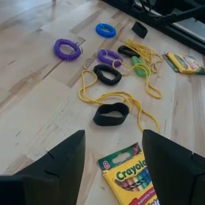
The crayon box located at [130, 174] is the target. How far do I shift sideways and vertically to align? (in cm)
right 2.7 cm, then down 9.5 cm
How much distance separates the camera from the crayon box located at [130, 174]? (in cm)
21.5 cm
